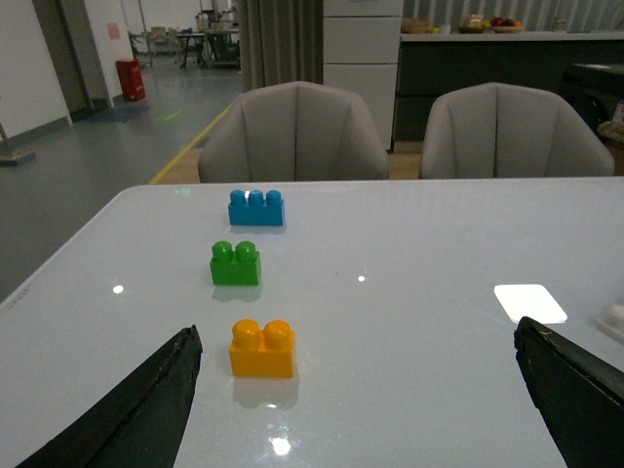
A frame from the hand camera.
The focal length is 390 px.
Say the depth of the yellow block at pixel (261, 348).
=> 385mm
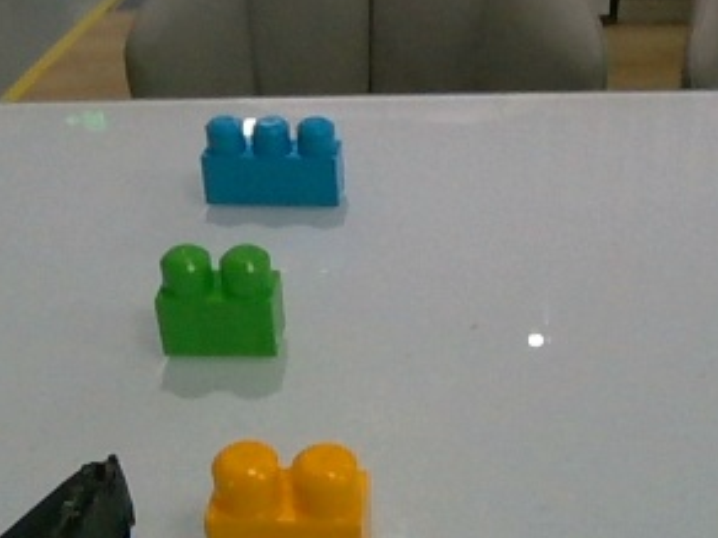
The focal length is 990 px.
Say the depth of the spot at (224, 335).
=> 539mm
